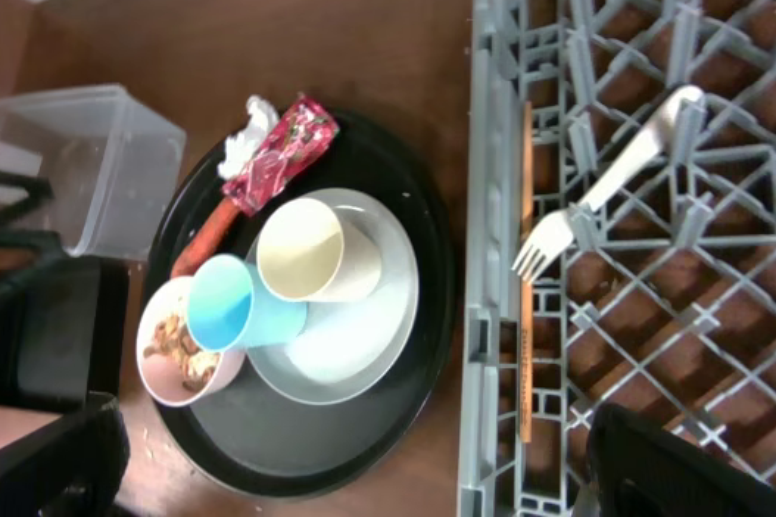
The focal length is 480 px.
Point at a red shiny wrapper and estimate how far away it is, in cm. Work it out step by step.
Location: (301, 136)
Edge pixels: (237, 205), (324, 111)
Apparent span = sqrt((324 - 237)^2 + (205 - 111)^2) = 128 px
True span ≈ 12.9 cm
Depth = focal length * true span / apparent span = 480 * 12.9 / 128 = 48.4 cm
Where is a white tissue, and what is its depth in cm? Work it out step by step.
Location: (242, 143)
Edge pixels: (226, 178), (267, 101)
Apparent span = sqrt((267 - 226)^2 + (178 - 101)^2) = 87 px
True span ≈ 9.0 cm
Depth = focal length * true span / apparent span = 480 * 9.0 / 87 = 49.7 cm
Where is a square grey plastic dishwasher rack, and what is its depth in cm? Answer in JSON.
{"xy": [681, 296], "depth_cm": 29.9}
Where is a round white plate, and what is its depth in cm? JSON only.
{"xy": [327, 367], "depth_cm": 41.7}
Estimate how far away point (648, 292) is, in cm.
29.4
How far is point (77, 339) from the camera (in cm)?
61.1
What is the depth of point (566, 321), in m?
0.317
